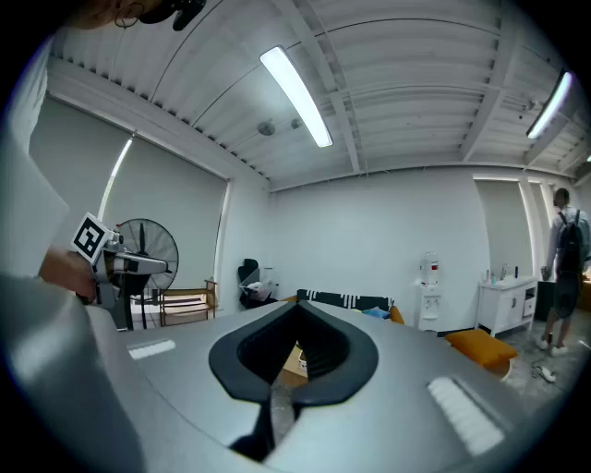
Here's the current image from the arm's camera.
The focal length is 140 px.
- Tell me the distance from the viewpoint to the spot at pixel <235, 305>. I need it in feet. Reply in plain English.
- It's about 7.2ft away.
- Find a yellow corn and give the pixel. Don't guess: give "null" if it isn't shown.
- null
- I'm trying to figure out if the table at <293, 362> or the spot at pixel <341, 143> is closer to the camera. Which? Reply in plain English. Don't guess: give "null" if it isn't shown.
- Going with the table at <293, 362>.
